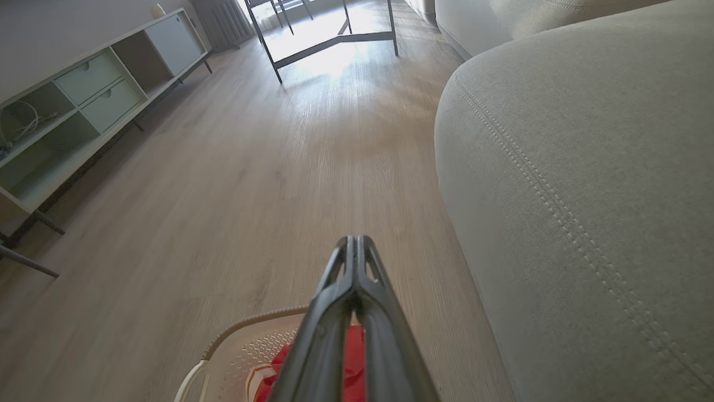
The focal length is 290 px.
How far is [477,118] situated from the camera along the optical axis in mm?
350

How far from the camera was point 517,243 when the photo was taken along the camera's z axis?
0.272m

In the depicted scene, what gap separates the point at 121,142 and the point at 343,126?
63.05 inches

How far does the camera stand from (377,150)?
91.1 centimetres

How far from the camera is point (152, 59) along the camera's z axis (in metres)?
1.757

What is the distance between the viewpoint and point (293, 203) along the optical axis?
844mm

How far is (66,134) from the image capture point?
133.6 cm

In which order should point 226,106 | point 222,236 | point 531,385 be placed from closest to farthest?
point 531,385 → point 222,236 → point 226,106

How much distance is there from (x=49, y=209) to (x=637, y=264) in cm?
208.9

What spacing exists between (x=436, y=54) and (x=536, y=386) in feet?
4.512

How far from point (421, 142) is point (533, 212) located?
2.171 ft

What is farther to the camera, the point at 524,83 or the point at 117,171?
the point at 117,171

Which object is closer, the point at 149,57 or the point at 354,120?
the point at 354,120

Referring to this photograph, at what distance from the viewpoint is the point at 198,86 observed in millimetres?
2164

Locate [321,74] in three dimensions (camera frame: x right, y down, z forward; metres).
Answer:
(-0.199, -0.703, 1.554)

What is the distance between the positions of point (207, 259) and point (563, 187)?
81.9cm

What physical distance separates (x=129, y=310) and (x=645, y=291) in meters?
0.982

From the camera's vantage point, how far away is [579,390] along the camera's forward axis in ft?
0.659

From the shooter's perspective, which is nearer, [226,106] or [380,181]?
[380,181]

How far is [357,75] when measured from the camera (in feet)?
4.584

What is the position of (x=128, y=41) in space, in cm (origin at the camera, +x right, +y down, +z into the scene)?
(-141.0, -98.4, 166.2)

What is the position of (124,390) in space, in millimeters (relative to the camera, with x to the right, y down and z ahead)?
(-480, 393, 564)

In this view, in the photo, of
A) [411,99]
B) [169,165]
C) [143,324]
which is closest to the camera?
[143,324]
